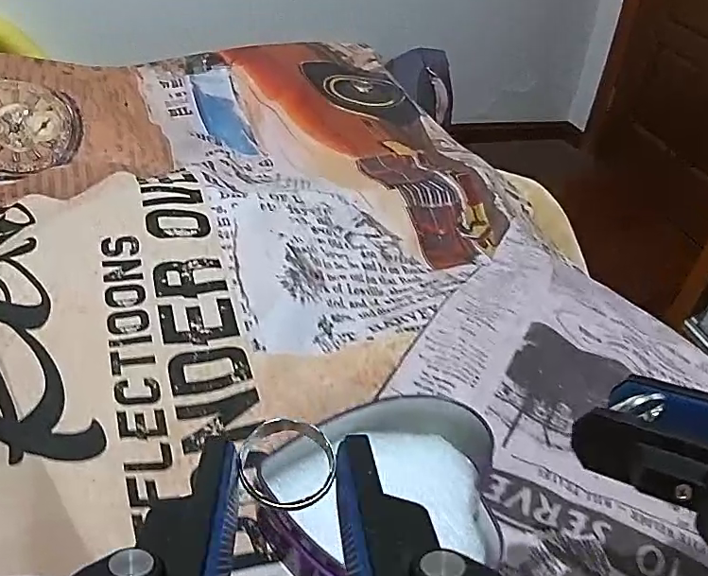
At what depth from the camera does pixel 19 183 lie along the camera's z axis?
1.343 ft

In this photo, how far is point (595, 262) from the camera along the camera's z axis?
5.339 ft

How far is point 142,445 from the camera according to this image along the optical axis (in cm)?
24.5

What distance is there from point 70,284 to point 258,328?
0.110 m

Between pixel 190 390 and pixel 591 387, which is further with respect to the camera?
pixel 591 387

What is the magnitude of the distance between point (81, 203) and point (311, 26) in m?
1.269

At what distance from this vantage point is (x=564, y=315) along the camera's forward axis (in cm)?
35.8

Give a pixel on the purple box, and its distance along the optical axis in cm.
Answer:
(321,566), 19.2 cm

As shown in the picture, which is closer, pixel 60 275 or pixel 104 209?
pixel 60 275

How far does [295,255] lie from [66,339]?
0.146 m

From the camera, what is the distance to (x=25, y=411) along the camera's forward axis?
9.26 inches

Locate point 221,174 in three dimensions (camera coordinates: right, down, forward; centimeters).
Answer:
(-11.3, -9.9, 49.0)

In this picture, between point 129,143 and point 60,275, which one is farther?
point 129,143

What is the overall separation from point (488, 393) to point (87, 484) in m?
0.204

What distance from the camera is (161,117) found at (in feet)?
2.084

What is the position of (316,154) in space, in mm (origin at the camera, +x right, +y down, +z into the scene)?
(-39, -142, 607)

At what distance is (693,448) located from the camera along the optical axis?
0.127 m

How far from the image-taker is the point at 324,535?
0.661ft
